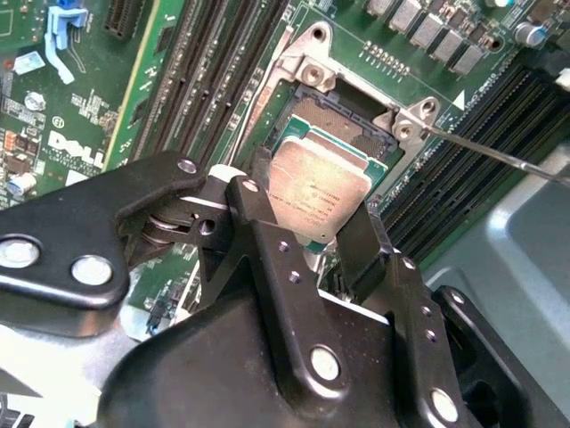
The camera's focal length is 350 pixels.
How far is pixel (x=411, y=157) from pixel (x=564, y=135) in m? 0.069 m.
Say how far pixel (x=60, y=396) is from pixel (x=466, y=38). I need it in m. 0.163 m.
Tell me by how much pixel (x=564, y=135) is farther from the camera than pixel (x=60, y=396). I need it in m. 0.105 m.
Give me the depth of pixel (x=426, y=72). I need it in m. 0.143 m.
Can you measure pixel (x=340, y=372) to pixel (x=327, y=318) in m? 0.012 m.
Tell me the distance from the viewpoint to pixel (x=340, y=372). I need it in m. 0.061 m.
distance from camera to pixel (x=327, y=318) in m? 0.071 m.
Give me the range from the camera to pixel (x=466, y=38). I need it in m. 0.134 m.
